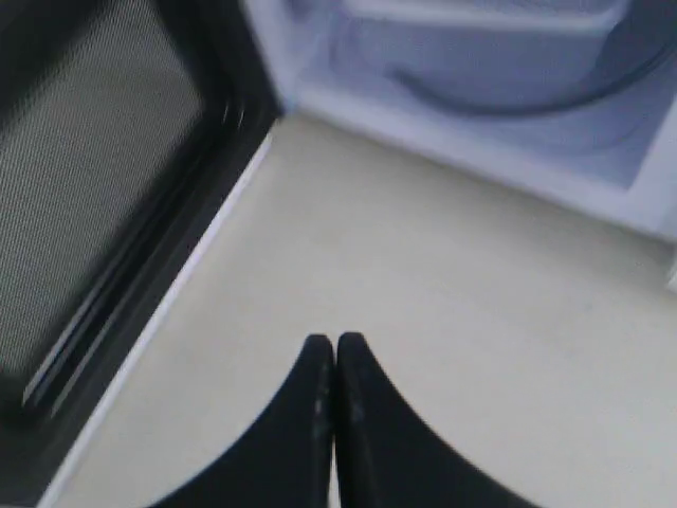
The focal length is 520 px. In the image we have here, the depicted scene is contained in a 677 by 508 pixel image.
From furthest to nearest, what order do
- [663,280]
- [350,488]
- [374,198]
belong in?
[374,198] > [663,280] > [350,488]

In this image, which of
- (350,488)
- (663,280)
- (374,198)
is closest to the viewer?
(350,488)

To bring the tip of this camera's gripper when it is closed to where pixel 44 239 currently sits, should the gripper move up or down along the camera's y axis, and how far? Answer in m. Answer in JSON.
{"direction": "up", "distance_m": 0.027}

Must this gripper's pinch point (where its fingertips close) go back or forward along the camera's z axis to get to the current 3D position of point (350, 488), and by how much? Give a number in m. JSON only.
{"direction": "back", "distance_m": 0.042}

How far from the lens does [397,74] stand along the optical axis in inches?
16.64

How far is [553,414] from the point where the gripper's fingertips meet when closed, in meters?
0.277

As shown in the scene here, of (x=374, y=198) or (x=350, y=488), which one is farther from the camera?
(x=374, y=198)

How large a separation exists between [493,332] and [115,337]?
0.288 m

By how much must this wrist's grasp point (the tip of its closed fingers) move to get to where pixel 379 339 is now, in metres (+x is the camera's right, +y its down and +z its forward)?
(0.033, 0.049, 0.277)

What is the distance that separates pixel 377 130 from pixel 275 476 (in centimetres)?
41.2

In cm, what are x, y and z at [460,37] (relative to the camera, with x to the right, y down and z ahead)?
(8.5, -13.4, 36.0)

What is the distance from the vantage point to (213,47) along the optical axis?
1.368ft

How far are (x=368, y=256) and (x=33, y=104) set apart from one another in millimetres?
259

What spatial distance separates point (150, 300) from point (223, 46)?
21.4cm

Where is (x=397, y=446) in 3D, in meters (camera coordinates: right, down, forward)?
(0.008, 0.030, 0.074)

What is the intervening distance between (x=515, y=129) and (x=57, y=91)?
0.315m

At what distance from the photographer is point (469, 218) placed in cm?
42.9

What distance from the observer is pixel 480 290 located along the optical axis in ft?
1.302

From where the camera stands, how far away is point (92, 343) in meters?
0.397

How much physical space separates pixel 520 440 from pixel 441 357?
0.073m

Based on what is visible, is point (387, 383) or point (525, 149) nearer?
point (387, 383)

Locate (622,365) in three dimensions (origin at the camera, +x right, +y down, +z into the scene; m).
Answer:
(0.188, 0.087, 0.346)

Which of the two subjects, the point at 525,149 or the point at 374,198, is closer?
the point at 525,149

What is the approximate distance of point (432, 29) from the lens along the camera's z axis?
364mm

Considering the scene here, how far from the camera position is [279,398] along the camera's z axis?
87mm

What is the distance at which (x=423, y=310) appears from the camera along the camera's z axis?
400 millimetres

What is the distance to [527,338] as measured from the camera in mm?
370
